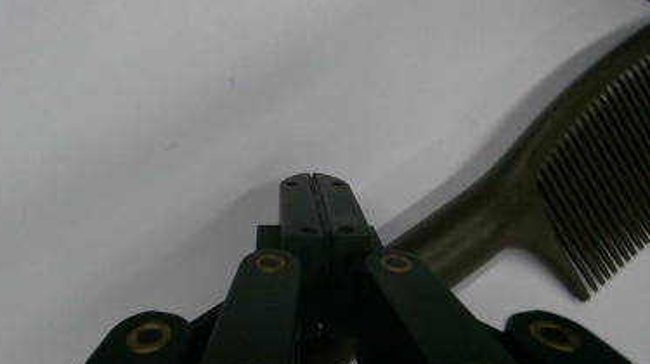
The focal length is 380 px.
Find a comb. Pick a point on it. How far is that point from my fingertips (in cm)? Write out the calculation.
Where the fingertips would meet: at (319, 213), depth ~ 11.2 cm
Comb: at (560, 201), depth ~ 9.6 cm
Forward = object depth - fingertip depth = 9.6 - 11.2 = -1.6 cm
Right of the fingertips ~ 6.1 cm
Down from the fingertips ~ -0.3 cm
Distance = sqrt(forward**2 + right**2 + down**2) = sqrt((-1.6)**2 + 6.1**2 + (-0.3)**2) = 6.3 cm
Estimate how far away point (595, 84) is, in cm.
11.0
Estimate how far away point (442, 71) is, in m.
0.122
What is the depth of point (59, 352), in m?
0.107
